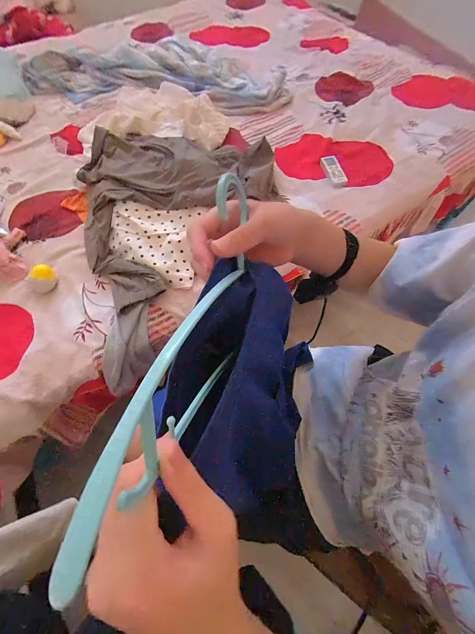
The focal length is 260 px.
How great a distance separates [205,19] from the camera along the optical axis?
1350 mm

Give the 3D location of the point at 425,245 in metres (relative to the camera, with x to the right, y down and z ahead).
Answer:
(0.245, -0.093, 0.337)

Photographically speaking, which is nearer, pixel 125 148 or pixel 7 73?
pixel 125 148

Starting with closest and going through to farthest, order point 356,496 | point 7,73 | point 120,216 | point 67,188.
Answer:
point 356,496
point 120,216
point 67,188
point 7,73

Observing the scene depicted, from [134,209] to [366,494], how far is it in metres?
0.753

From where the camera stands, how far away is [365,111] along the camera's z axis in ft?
3.179

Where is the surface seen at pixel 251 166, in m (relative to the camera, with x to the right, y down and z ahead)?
(0.043, -0.451, 0.778)

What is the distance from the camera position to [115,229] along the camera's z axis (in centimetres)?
66.0

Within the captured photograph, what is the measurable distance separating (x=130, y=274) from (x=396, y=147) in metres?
0.968

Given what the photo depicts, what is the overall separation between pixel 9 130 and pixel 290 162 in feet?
3.360

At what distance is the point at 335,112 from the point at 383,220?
49.6cm

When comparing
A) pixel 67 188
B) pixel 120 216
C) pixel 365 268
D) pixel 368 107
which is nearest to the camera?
pixel 365 268

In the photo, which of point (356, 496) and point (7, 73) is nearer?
point (356, 496)

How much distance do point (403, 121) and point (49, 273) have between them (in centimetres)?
123.5

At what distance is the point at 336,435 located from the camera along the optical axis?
0.397m

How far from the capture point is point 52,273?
2.173 ft

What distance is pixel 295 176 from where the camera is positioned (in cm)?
83.2

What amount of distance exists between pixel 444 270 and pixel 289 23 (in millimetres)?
1710

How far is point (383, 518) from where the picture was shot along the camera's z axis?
0.967ft

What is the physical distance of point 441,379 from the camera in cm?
26.5

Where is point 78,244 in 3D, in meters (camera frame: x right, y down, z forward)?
(-0.452, -0.205, 0.732)

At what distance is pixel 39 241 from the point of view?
0.725 m

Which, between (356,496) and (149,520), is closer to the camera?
(149,520)
